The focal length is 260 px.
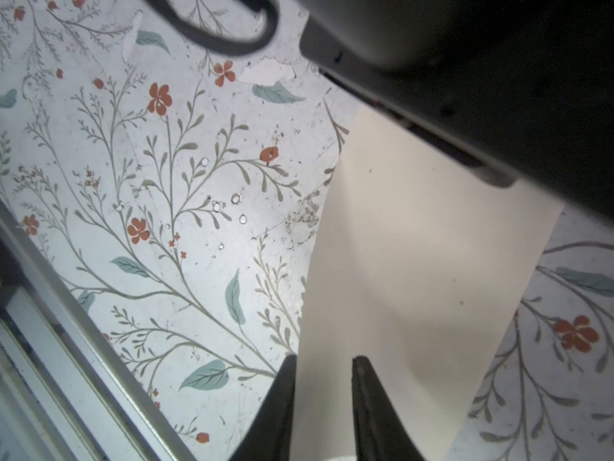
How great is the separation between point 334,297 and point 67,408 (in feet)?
0.646

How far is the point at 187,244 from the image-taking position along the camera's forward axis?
0.160m

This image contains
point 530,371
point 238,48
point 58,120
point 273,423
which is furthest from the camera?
point 58,120

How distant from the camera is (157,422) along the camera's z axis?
16.6 cm

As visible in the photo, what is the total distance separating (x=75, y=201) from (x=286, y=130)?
154mm

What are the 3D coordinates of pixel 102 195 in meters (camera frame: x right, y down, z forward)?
(-0.132, -0.022, 0.179)

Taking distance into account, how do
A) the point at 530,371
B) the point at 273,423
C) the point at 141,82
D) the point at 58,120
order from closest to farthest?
the point at 273,423
the point at 530,371
the point at 141,82
the point at 58,120

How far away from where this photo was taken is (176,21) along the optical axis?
16.3 cm

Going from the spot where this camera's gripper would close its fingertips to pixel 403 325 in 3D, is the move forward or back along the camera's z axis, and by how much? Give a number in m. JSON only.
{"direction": "forward", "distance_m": 0.026}

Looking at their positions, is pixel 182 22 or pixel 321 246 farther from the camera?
pixel 182 22

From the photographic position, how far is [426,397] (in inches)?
4.65

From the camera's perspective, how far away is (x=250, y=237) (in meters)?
0.148

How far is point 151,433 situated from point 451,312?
186 millimetres

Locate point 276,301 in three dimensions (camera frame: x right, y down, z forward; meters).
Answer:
(-0.016, 0.036, 0.143)

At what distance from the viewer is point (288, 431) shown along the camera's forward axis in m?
0.074

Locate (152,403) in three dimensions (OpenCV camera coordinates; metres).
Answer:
(-0.093, 0.098, 0.167)

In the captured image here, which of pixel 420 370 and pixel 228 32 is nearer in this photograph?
pixel 420 370

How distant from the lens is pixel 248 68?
149 millimetres

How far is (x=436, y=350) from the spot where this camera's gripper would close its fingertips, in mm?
58

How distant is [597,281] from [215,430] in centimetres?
20.2

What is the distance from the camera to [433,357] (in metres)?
0.117

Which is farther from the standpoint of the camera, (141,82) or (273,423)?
(141,82)

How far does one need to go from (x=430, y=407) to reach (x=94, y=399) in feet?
0.669

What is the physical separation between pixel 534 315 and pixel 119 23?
0.285 m

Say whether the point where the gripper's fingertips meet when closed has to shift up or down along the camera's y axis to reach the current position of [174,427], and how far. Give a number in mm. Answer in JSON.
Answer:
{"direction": "down", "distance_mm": 61}

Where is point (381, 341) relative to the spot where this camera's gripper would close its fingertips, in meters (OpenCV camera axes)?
(0.030, 0.002, 0.029)

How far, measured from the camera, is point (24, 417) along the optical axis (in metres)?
0.194
